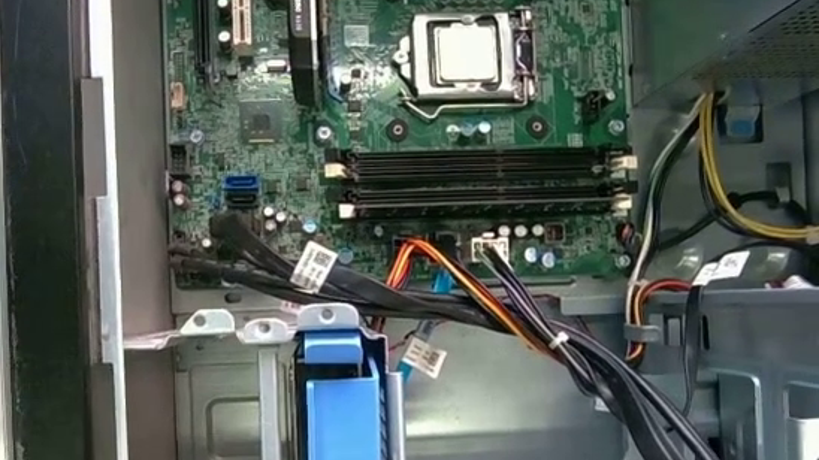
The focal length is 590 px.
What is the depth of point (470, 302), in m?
0.266
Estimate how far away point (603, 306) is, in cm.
32.0
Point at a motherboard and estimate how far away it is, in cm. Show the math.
Location: (375, 91)
Endpoints: (169, 108), (625, 108)
Apparent span = 625 - 169 = 456 px
True span ≈ 24.2 cm
Depth = focal length * true span / apparent span = 590 * 24.2 / 456 = 31.3 cm
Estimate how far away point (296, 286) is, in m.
0.248
